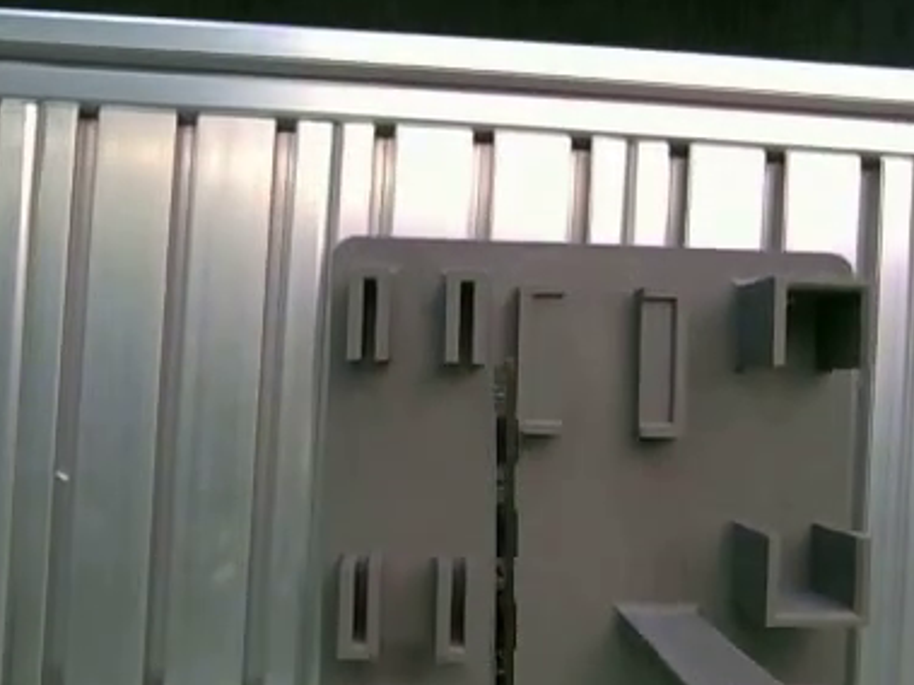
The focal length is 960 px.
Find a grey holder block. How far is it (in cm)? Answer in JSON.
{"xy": [813, 587], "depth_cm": 37.1}
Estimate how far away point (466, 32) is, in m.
1.174
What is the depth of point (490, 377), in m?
0.368
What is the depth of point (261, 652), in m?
0.377
